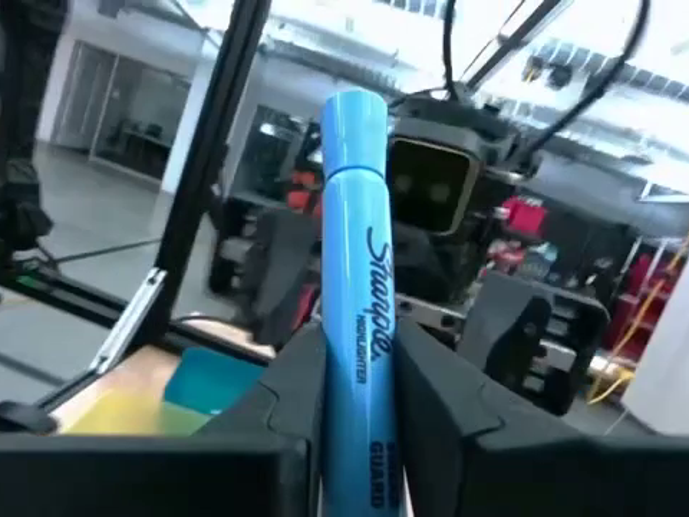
How do point (679, 432) and point (572, 296) compare, which is closer to the camera?
Answer: Closer: point (572, 296)
camera to point (131, 111) distance pls
Answer in mm.
Answer: Approximately 4699 millimeters.
100 millimeters: is point (550, 310) farther than that from the camera? Reply YES or NO.
Answer: YES
At what distance from the camera does point (468, 170) appear (mm)?
Answer: 219 millimeters.
Compute the depth of point (78, 127) in camera coordinates. Answer in mm.
Answer: Approximately 4745 millimeters.
distance from camera to point (518, 75) (mm)?
Answer: Maybe 4169 millimeters.
What distance is there between point (518, 75) and point (550, 310) (mm)?
Answer: 4513 millimeters
How far would I have to move to get from point (78, 127) to point (131, 111) in a straight line (mm)?
Answer: Straight line: 637 millimeters.
